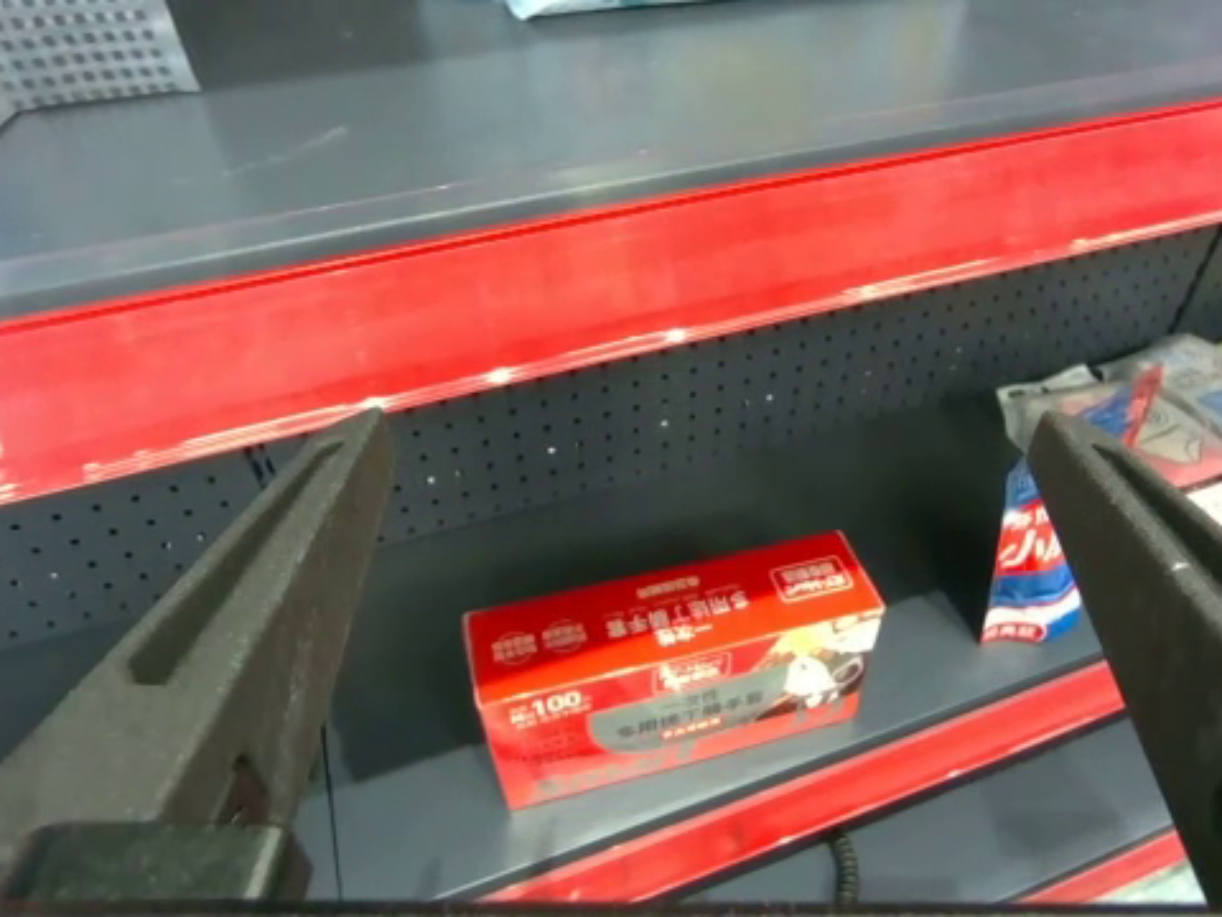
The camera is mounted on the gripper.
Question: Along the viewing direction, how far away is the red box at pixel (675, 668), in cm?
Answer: Approximately 46.4 cm

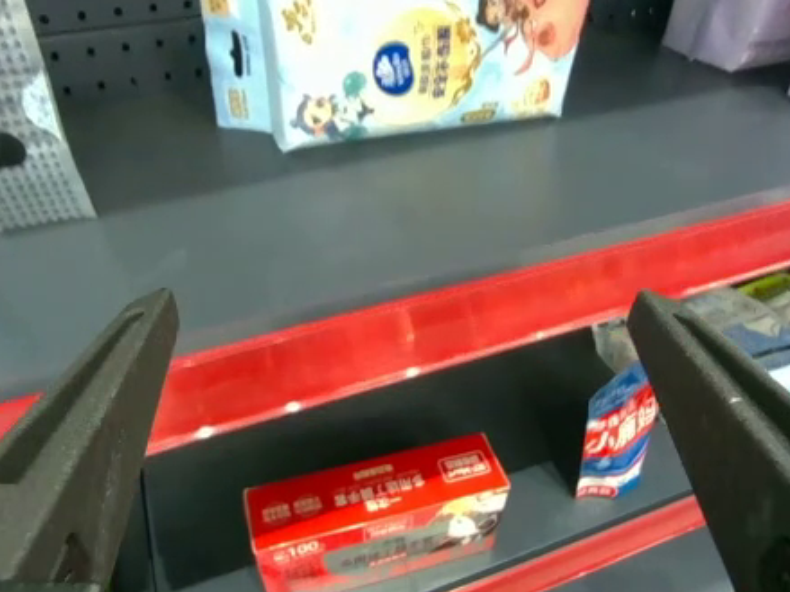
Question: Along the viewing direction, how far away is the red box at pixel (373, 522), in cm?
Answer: Approximately 51.7 cm

